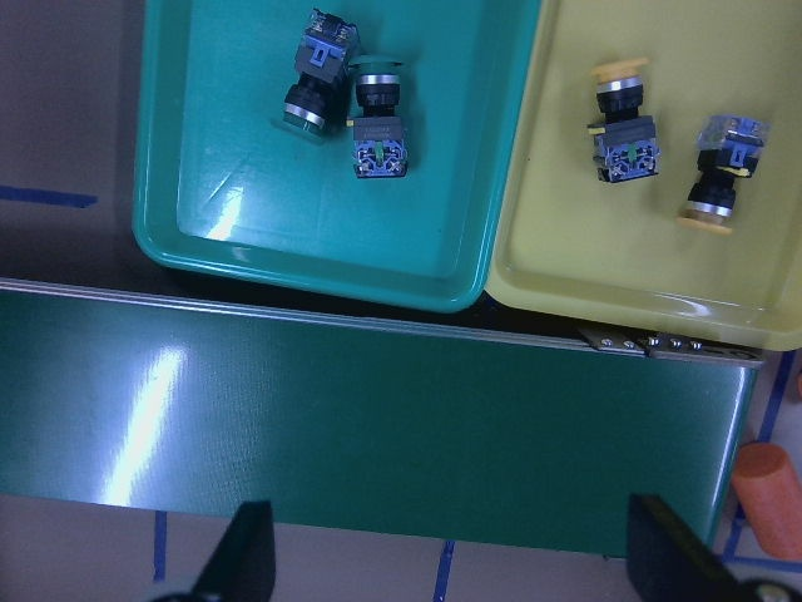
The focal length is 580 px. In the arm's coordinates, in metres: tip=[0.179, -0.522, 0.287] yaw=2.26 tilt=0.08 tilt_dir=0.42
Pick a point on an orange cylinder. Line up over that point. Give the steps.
Orange cylinder: at (767, 485)
Spot straight below the gripper: (430, 332)
Gap right in the picture ≈ 0.266 m
Gap up in the picture ≈ -0.140 m
Picture right, in the arm's axes = (cos(yaw), sin(yaw)) = (cos(2.26), sin(2.26)) = (-0.636, 0.772)
Picture up, in the arm's axes = (-sin(yaw), cos(yaw)) = (-0.772, -0.636)
Move = gap right · picture right + gap up · picture up = 0.266 · (-0.636, 0.772) + (-0.140) · (-0.772, -0.636) = (-0.061, 0.294) m
Target = tip + move = (0.179, -0.522) + (-0.061, 0.294) = (0.118, -0.228) m
Distance to move = √((-0.061)² + 0.294²) = 0.300 m
Lined up before moving (within 0.02 m)? 0.300 ≥ 0.02, so no
